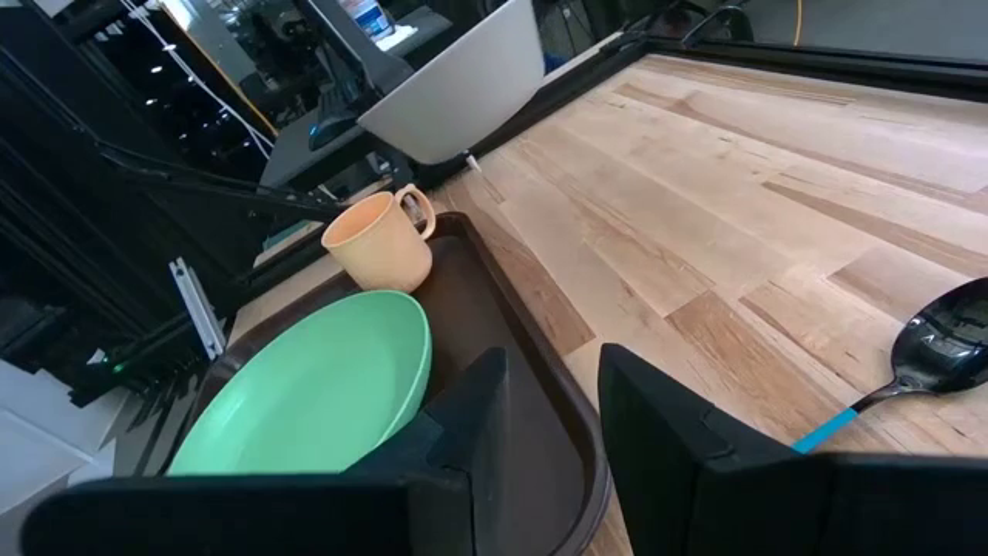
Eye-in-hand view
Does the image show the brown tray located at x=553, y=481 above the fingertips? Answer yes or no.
no

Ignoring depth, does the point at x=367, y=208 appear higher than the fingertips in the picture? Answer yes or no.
yes

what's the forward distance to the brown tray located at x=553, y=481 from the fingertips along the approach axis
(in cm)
13.5

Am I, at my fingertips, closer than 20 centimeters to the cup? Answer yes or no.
no

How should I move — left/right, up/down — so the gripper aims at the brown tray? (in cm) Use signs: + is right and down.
1.9, 15.6

